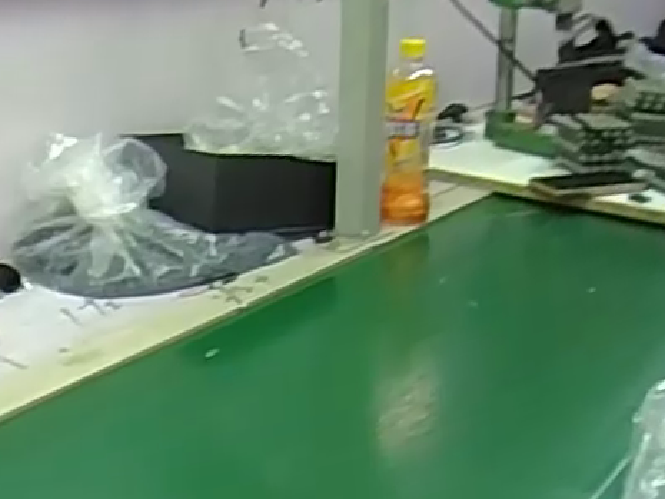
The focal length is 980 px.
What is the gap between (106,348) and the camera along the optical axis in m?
0.863

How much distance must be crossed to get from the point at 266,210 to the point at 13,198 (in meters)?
0.269

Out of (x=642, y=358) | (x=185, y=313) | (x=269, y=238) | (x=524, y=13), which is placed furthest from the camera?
(x=524, y=13)

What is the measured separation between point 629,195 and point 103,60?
0.687m

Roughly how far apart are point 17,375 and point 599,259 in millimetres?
856

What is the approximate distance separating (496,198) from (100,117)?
1.843ft

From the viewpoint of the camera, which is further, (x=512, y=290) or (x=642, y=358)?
(x=512, y=290)

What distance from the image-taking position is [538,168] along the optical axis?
1469mm

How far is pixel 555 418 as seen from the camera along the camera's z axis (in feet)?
5.010

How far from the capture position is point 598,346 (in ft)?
4.710

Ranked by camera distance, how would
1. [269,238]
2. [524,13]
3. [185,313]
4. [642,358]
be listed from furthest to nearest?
[524,13]
[642,358]
[269,238]
[185,313]

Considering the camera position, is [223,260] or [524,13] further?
[524,13]

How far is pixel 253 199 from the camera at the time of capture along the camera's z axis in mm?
1062

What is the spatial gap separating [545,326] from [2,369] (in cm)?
91.8

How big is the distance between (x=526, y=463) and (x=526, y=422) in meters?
0.068

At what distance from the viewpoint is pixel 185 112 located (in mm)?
1184

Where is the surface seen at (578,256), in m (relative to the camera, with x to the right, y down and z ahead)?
(0.353, 0.010, 1.410)

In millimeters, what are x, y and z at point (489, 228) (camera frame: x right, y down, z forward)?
(248, -34, 1549)

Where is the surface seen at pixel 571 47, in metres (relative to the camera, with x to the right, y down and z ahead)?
(0.464, -0.392, 1.908)

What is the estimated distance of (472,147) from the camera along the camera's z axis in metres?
1.598

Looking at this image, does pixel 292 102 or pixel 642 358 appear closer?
pixel 292 102

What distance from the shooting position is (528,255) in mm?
1496

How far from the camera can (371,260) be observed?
47.89 inches
